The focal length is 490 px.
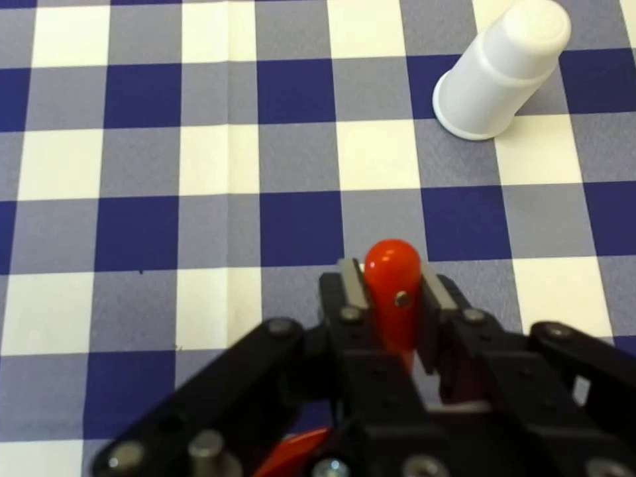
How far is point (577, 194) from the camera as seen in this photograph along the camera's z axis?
0.273 m

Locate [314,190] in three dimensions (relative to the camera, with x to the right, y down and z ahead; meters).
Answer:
(-0.002, -0.026, 0.264)

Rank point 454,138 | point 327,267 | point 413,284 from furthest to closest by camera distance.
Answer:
point 454,138
point 327,267
point 413,284

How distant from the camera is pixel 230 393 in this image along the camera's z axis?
96 mm

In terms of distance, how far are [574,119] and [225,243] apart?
20.7 cm

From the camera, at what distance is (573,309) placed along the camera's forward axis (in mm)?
258

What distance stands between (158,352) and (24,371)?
6.7 centimetres

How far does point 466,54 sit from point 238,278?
0.160m

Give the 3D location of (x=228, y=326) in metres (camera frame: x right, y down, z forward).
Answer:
(-0.046, 0.045, 0.245)

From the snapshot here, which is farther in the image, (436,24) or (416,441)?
(436,24)

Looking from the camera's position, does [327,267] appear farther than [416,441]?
Yes

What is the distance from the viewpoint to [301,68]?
280 millimetres

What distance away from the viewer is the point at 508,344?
0.117 meters

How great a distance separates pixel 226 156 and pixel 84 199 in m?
0.080

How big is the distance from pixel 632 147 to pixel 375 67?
0.489 feet

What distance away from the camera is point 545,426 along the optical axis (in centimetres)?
8.4

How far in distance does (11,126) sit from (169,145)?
0.090 m

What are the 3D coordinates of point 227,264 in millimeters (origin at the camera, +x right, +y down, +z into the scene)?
(-48, 13, 252)

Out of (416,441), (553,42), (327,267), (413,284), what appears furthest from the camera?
(327,267)

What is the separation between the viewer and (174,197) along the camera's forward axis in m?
0.259

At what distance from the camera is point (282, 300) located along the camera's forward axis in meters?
0.250

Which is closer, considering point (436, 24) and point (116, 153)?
point (116, 153)

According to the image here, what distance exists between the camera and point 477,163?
273mm
